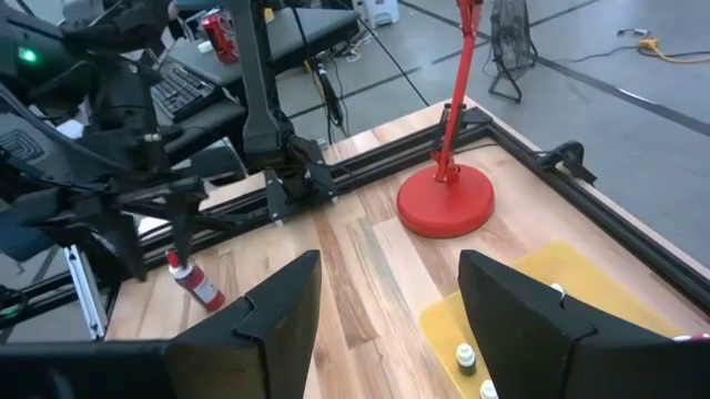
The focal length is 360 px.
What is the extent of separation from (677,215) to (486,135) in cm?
126.8

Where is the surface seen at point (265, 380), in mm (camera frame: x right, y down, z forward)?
(-15, 31, 62)

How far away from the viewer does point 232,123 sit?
0.927 m

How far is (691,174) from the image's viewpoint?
151.8 centimetres

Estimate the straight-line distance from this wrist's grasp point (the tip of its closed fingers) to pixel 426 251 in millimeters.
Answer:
418

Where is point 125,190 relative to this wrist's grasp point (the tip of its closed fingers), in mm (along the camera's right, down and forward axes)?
(-217, -30, 212)

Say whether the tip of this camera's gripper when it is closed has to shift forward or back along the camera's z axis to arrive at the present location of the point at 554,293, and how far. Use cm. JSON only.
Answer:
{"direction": "back", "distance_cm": 3.3}

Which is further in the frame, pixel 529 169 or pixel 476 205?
pixel 529 169

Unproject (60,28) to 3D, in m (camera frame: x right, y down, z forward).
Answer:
(-0.248, -0.146, 0.300)

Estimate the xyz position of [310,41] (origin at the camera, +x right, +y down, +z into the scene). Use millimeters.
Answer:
(-111, -389, 870)

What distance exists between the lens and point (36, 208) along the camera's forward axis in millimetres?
294

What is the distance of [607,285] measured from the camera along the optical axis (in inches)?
16.01

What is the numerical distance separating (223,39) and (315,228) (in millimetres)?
761

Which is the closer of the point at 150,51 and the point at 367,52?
the point at 150,51

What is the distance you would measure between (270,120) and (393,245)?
0.867 ft

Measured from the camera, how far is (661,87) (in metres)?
1.994

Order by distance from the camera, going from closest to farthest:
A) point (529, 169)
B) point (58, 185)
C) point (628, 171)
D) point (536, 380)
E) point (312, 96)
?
point (536, 380) < point (58, 185) < point (529, 169) < point (628, 171) < point (312, 96)

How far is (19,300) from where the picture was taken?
2.143 ft

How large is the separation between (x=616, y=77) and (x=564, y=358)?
2.750 meters

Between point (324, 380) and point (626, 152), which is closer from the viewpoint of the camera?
point (324, 380)

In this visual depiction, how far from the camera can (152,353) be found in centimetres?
3.6

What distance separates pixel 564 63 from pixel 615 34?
0.491m

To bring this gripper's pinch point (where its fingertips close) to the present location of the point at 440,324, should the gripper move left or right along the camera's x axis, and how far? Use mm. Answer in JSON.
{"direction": "right", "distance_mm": 90}

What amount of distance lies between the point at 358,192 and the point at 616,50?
2.678 meters

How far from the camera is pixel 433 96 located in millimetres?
2578

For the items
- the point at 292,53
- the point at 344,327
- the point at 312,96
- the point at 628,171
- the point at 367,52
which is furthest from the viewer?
the point at 367,52

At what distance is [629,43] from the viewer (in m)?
2.416
